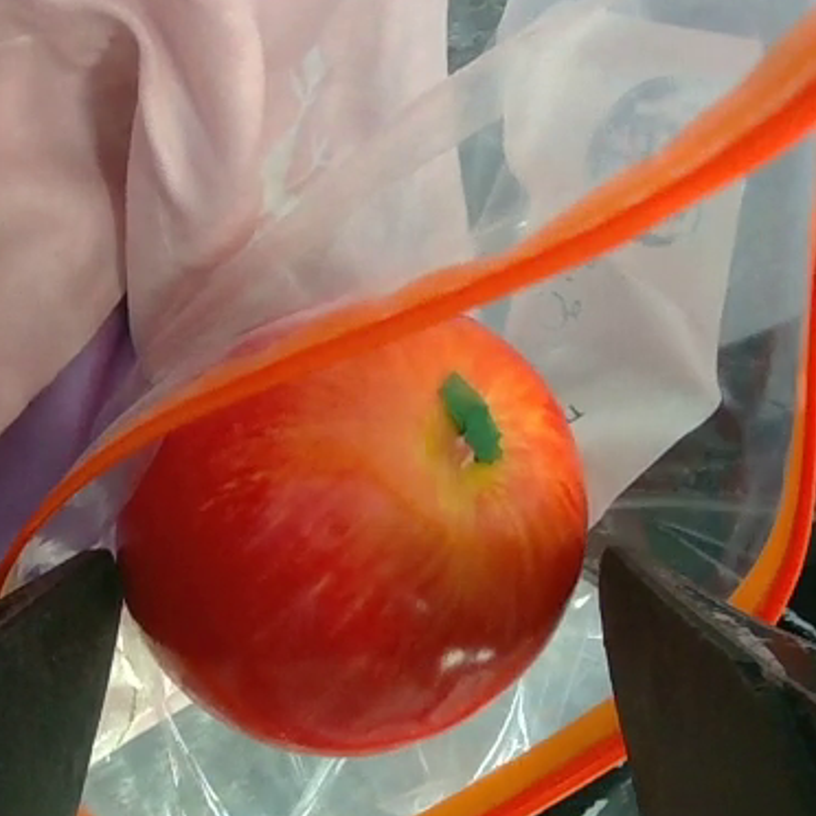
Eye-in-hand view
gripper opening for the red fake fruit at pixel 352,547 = 7.1 cm
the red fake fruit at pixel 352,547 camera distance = 11.7 cm
